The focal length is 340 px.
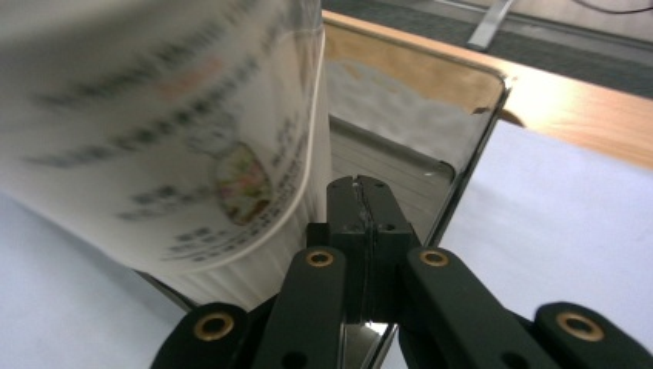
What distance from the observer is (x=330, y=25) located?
183 millimetres

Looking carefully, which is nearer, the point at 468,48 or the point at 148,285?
the point at 148,285

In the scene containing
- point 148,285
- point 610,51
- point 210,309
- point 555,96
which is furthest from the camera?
point 610,51

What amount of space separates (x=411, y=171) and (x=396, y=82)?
5.7 centimetres

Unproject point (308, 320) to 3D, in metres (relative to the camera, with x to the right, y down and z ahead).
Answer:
(-0.003, 0.022, 0.055)

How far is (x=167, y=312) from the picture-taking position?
0.582ft

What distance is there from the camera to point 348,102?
0.22 metres

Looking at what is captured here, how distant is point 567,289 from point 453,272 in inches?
5.98

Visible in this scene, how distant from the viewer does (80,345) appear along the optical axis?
172 millimetres

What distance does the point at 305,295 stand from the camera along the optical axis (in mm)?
60

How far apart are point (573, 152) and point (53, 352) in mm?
323

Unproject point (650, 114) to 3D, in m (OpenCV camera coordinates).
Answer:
(0.246, -0.053, 0.251)

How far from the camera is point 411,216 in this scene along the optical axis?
0.651 feet

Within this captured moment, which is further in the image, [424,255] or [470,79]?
[470,79]

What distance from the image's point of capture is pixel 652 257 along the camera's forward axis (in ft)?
0.59

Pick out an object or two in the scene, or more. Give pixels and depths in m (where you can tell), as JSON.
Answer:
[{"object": "glossy plastic bottle", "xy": [170, 145]}, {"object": "shiny metal caddy", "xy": [431, 145], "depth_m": 0.209}]

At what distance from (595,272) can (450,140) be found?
0.339 feet

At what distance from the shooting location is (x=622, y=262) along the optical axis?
17.9cm
